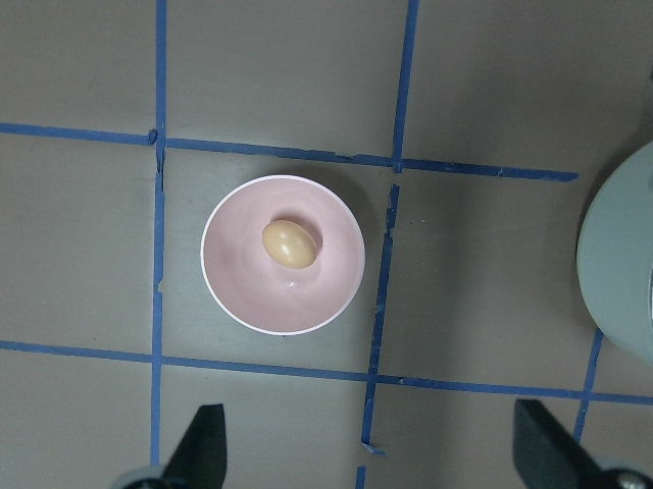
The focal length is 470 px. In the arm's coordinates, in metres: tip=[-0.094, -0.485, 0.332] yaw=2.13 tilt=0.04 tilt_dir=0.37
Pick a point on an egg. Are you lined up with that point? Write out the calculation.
Egg: pixel (290, 246)
Where the gripper would land: (346, 256)
Offset right in the picture ≈ -0.055 m
Offset up in the picture ≈ 0.012 m
Picture right, in the arm's axes = (cos(yaw), sin(yaw)) = (cos(2.13), sin(2.13)) = (-0.531, 0.848)
Picture up, in the arm's axes = (-sin(yaw), cos(yaw)) = (-0.848, -0.531)
Move = offset right × picture right + offset up × picture up = -0.055 × (-0.531, 0.848) + 0.012 × (-0.848, -0.531) = (0.019, -0.053) m
Target = tip + move = (-0.094, -0.485) + (0.019, -0.053) = (-0.075, -0.538) m
Length of the move = √(0.019² + (-0.053)²) = 0.056 m
Lined up (within 0.02 m)? 0.056 ≥ 0.02, so no
